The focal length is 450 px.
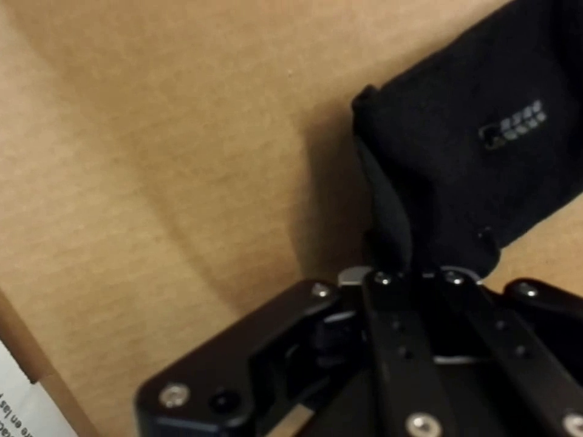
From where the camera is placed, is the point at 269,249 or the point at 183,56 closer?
the point at 183,56

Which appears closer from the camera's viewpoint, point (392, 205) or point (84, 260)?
point (392, 205)

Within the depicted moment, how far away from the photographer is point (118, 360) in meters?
0.19

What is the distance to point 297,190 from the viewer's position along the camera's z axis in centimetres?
16.8

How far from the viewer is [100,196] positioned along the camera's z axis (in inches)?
6.68

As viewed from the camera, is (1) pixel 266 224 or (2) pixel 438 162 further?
(1) pixel 266 224

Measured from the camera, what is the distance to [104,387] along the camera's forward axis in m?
0.20

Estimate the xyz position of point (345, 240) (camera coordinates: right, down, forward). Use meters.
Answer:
(0.022, 0.009, 0.175)

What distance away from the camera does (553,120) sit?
14.8 cm

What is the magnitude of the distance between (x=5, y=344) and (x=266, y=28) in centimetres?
16.4

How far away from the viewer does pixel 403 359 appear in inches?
3.39

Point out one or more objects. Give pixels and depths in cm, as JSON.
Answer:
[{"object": "black sock", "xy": [501, 139], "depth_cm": 14.9}]

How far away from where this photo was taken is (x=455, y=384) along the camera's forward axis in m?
0.09

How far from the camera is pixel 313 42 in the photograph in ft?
0.49

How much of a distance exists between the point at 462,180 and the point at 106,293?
0.14m

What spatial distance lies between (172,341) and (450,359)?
5.08 inches

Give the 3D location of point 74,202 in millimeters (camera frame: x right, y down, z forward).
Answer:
(-80, -6, 170)

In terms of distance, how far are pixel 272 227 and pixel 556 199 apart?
0.344ft
